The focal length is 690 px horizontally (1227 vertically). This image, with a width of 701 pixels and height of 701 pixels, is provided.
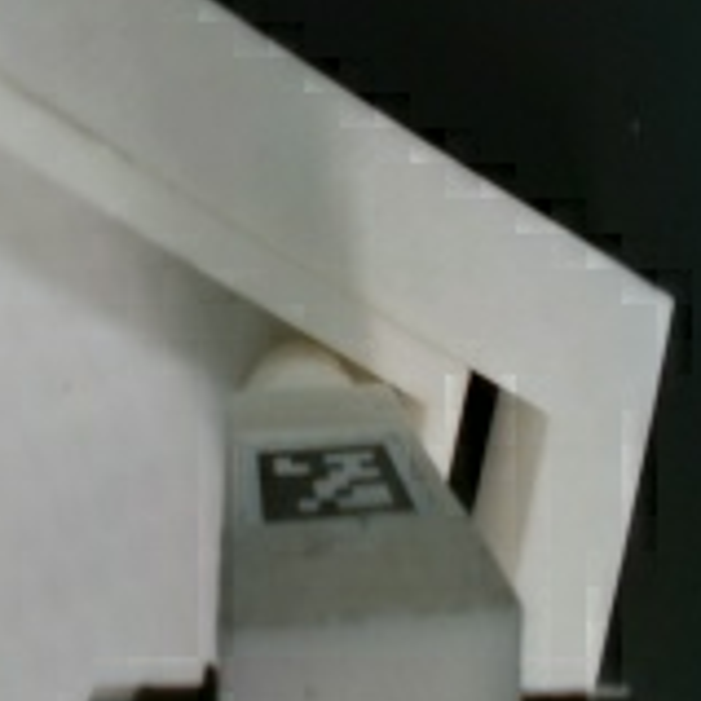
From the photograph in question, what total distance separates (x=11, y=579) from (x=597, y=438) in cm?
12.9

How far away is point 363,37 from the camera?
0.156m

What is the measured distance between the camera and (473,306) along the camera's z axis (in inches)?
5.27

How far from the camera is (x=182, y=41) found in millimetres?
125

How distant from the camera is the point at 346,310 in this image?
0.435ft

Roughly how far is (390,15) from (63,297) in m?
0.081

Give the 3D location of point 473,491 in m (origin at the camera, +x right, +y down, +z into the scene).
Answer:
(0.029, 0.018, 0.164)

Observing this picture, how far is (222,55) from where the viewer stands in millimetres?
126

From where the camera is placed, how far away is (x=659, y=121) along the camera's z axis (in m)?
0.165

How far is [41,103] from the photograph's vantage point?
123 millimetres

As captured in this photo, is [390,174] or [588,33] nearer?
[390,174]

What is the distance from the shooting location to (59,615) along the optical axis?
15.8cm

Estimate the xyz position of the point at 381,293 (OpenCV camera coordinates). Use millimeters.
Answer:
(6, -6, 132)

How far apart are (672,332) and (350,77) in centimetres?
8.3

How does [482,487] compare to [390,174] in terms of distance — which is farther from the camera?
[482,487]

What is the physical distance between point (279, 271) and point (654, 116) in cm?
9.2

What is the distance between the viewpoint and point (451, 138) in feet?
0.525

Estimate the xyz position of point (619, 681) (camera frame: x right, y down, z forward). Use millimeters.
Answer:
(65, 45, 174)

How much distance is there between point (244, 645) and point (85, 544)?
107mm

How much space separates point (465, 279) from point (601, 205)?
0.162 ft
